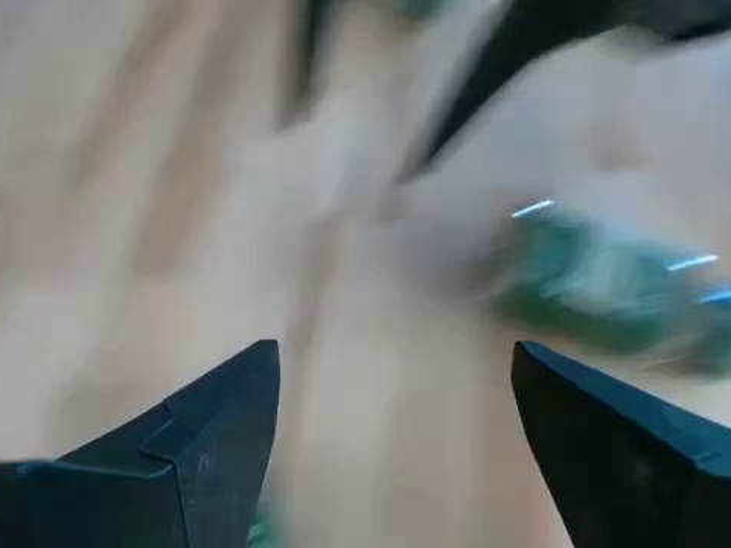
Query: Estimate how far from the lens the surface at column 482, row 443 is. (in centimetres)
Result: about 22 centimetres
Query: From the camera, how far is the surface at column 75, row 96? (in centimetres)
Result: about 27 centimetres
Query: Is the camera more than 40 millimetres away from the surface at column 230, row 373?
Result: yes
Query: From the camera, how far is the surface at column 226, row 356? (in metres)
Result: about 0.22 metres
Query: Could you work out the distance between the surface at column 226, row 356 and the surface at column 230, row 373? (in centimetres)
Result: about 14 centimetres
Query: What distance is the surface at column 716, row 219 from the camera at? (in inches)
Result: about 11 inches
